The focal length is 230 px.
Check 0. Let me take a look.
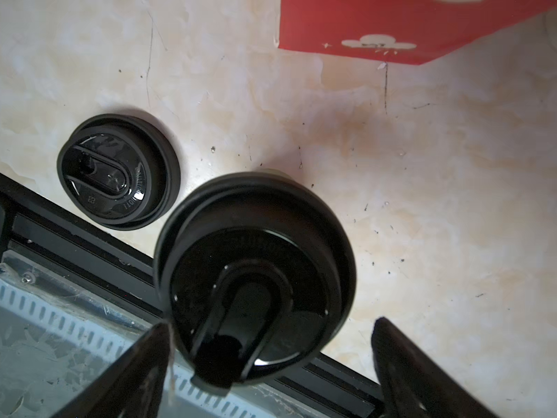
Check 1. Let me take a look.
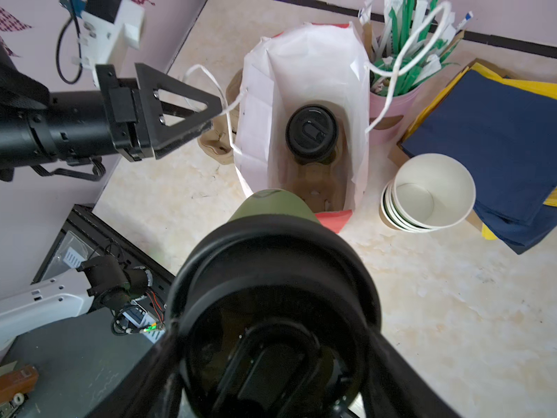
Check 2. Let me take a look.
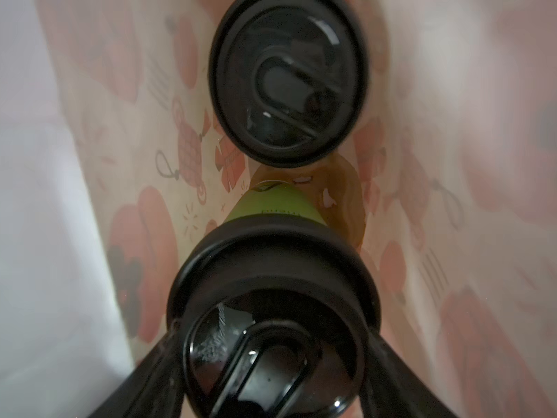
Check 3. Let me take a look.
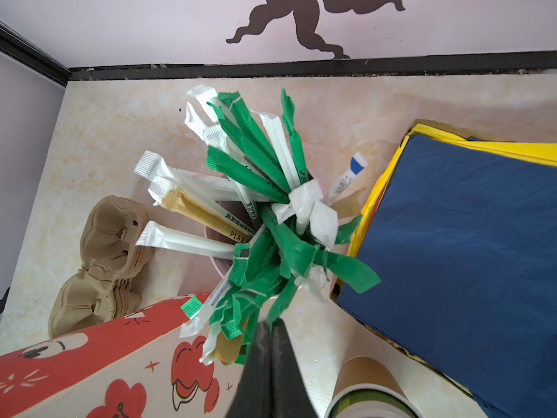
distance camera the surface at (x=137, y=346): around 6.6 in
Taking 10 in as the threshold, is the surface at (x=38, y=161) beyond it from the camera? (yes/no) yes
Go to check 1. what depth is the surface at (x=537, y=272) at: around 15.8 in
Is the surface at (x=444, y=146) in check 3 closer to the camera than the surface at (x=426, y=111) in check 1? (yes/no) yes
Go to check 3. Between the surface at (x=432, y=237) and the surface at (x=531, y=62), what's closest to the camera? the surface at (x=432, y=237)
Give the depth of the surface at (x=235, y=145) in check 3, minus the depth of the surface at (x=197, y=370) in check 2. 2.7 in
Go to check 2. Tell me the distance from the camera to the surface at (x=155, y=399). around 2.8 in
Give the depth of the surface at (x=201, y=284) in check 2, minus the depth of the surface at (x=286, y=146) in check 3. -3.0 in
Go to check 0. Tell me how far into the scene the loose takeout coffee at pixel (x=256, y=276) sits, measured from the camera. around 3.3 in
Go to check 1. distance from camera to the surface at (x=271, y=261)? around 3.1 in
